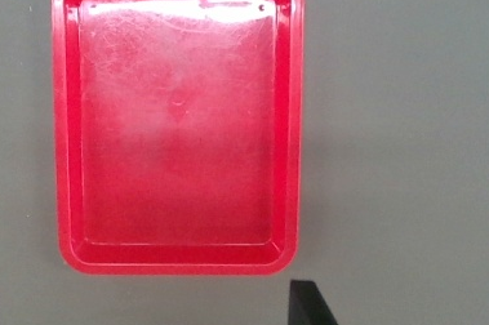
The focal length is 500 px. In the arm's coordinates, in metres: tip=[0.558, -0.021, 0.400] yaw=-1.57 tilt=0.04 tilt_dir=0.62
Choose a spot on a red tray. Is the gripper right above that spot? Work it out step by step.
Red tray: pixel (178, 62)
Spot straight below the gripper: (175, 132)
Gap right in the image ≈ 0.004 m
Gap up in the image ≈ 0.078 m
Image right, in the arm's axes = (cos(yaw), sin(yaw)) = (cos(-1.57), sin(-1.57)) = (0.001, -1.000)
Image up, in the arm's axes = (-sin(yaw), cos(yaw)) = (1.000, 0.001)
Move = gap right × image right + gap up × image up = 0.004 × (0.001, -1.000) + 0.078 × (1.000, 0.001) = (0.078, -0.004) m
Goal = tip + move = (0.558, -0.021) + (0.078, -0.004) = (0.636, -0.025) m
Length of the move = √(0.078² + (-0.004)²) = 0.078 m
Lined up (within 0.02 m)? 0.078 ≥ 0.02, so no
